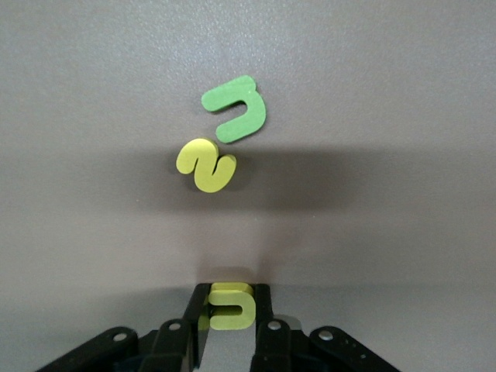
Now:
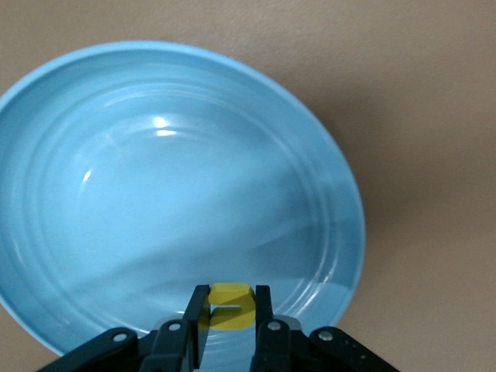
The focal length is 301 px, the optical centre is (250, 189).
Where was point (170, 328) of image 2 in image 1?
on the gripper
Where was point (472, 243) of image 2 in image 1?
[1, 156]
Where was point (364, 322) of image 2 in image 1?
out of view
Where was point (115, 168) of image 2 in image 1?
out of view
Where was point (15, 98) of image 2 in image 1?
out of view
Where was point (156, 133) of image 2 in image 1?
out of view
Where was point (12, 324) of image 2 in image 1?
out of view
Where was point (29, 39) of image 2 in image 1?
out of view
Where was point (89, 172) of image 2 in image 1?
out of view
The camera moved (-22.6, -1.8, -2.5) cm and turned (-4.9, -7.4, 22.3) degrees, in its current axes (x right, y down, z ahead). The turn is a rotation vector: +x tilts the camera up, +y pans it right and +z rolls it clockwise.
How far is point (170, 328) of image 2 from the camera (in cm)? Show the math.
In image 1: it moves with the camera, so can't triangulate
Depth: about 11.6 cm
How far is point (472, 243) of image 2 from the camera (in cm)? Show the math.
In image 1: (1, 156)
Lens distortion: small
With the camera's turn undone = (1, 156) rotated by (4.9, 7.4, -22.3) degrees = (61, 216)
Shift in x = 61 - 472 = -411 px
Pixels from centre = 61 - 250 = -189 px
Depth = (focal length * move right - pixels from centre * move ahead) / shift = (301 * (-22.6) - (-189) * (-2.5)) / (-411) = (-6802.6 - 472.5) / (-411) = -7275.1 / (-411) = 17.7 cm
